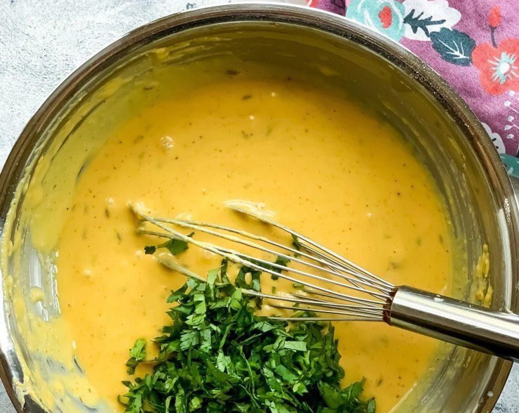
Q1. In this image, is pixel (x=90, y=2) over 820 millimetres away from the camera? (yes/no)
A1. No.

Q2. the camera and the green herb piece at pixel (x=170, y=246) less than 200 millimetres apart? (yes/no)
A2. No.

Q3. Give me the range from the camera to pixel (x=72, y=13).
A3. Around 502 millimetres.

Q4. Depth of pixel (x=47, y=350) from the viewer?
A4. Around 474 millimetres.

